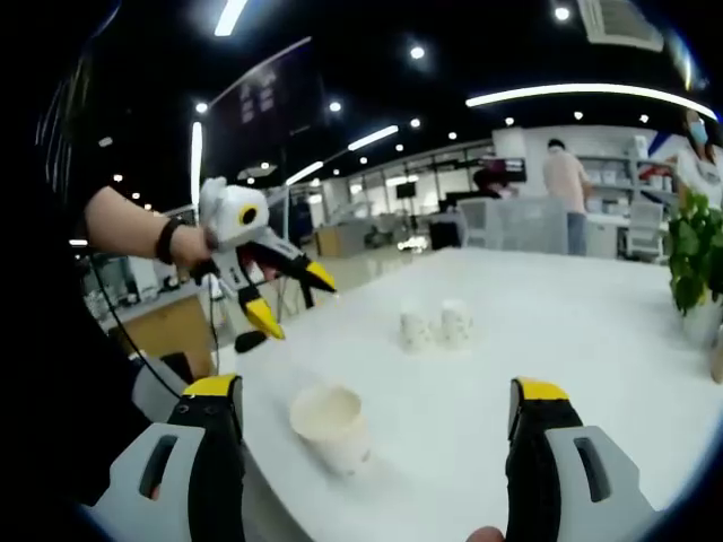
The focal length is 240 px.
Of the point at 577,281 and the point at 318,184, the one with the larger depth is the point at 318,184.
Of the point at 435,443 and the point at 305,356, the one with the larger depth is the point at 305,356.
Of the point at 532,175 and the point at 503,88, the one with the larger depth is the point at 532,175.
